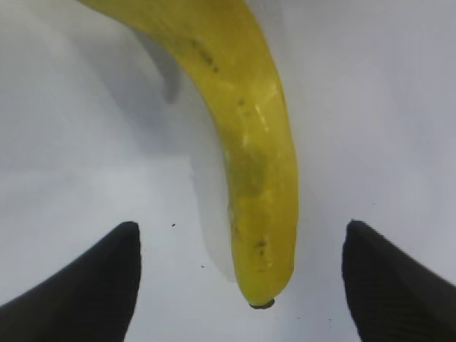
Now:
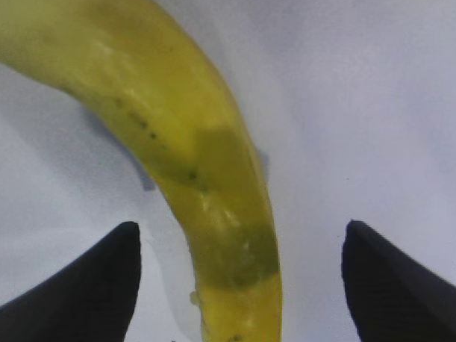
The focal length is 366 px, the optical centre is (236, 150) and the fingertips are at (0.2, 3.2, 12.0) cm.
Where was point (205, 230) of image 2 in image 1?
[243, 146]
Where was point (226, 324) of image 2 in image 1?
[254, 230]
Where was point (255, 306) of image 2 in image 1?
[278, 213]
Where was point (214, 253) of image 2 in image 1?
[249, 168]
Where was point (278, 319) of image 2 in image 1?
[294, 232]
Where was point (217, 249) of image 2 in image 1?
[252, 164]
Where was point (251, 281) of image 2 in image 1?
[276, 192]
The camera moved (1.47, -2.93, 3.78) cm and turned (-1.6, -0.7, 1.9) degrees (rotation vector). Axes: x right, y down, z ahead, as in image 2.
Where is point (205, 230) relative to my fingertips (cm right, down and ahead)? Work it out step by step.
Same point in image 1: (243, 146)
Lens distortion: small
With the camera's turn undone = (243, 146) rotated by (1.6, 0.7, -1.9) degrees = (247, 135)
Disparity in y = 135 - 230 = -95 px
Pixels from centre = 135 - 150 = -15 px
Depth = (focal length · move down - pixels from centre · move ahead) / disparity = (366 · (-2.93) - (-15) · 3.78) / (-95) = (-1072.38 - (-56.7)) / (-95) = -1015.68 / (-95) = 10.7 cm
Right of the camera = (x - centre x) · depth / focal length = (205 - 236) · 10.7 / 366 = -0.9 cm
Down from the camera = (y - centre y) · depth / focal length = (230 - 150) · 10.7 / 366 = 2.3 cm
Offset = (right, down, depth) - fingertips = (-0.9, 2.3, 10.7) - (0.2, 3.2, 12.0) = (-1.1, -0.9, -1.3) cm
Would the fingertips close on that exact spot? maybe
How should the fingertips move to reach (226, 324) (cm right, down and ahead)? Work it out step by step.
Same point in image 1: (254, 230)
Lens distortion: small
With the camera's turn undone = (254, 230) rotated by (1.6, 0.7, -1.9) degrees = (261, 219)
Disparity in y = 219 - 324 = -105 px
Pixels from centre = 219 - 150 = 69 px
Depth = (focal length · move down - pixels from centre · move ahead) / disparity = (366 · (-2.93) - 69 · 3.78) / (-105) = (-1072.38 - 260.82) / (-105) = -1333.2 / (-105) = 12.7 cm
Right of the camera = (x - centre x) · depth / focal length = (226 - 236) · 12.7 / 366 = -0.3 cm
Down from the camera = (y - centre y) · depth / focal length = (324 - 150) · 12.7 / 366 = 6.0 cm
Offset = (right, down, depth) - fingertips = (-0.3, 6.0, 12.7) - (0.2, 3.2, 12.0) = (-0.5, 2.8, 0.7) cm
Would the fingertips close on that exact spot? no
